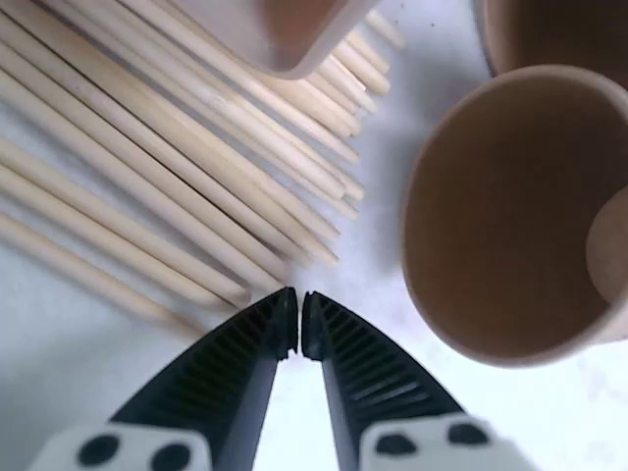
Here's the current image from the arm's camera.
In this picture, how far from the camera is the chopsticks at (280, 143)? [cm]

15.3

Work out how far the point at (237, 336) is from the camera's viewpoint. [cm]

11.2

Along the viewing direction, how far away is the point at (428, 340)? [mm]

184

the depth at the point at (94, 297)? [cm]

14.4

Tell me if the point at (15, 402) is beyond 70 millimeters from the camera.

Yes.

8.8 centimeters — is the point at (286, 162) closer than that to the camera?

No.

